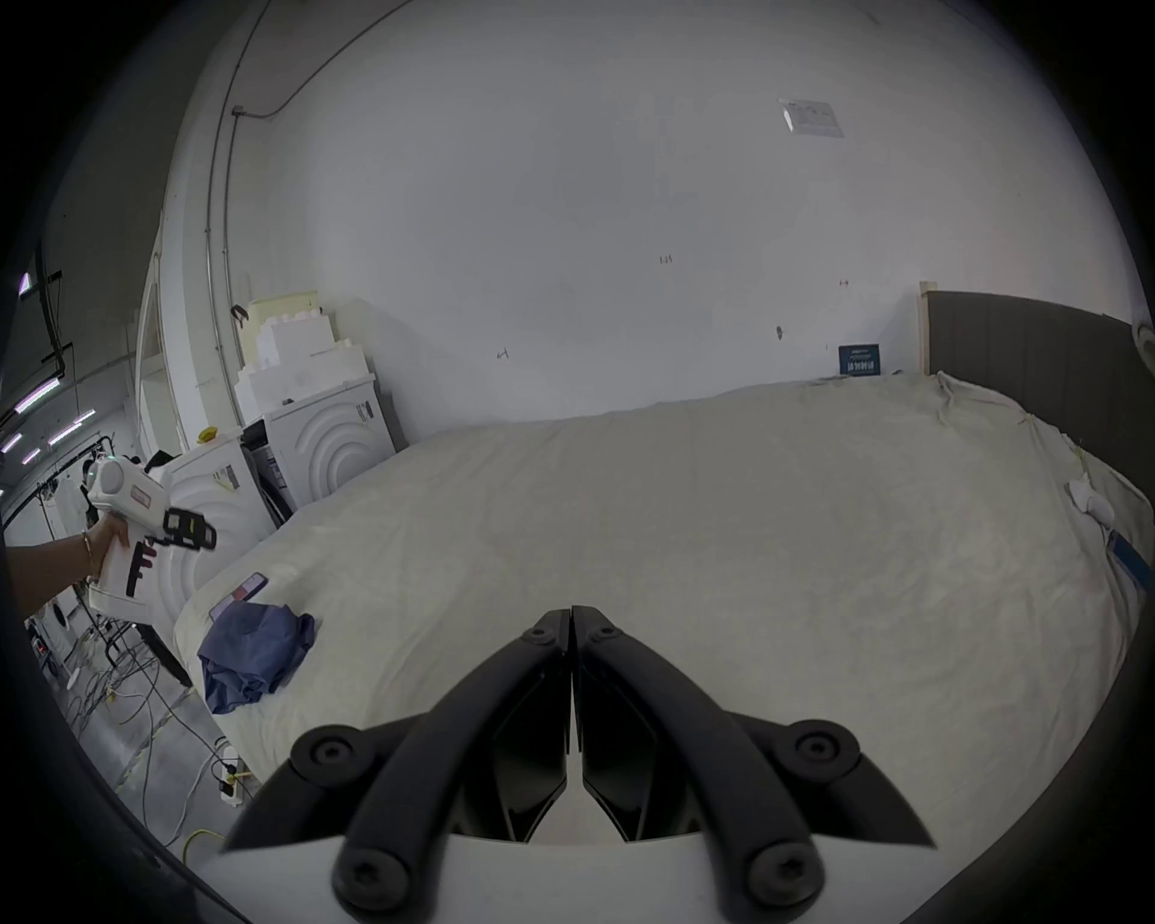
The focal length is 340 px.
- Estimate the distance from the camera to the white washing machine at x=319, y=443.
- Looks like 99.8 cm.
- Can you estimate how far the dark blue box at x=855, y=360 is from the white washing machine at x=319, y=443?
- Around 190.3 cm.
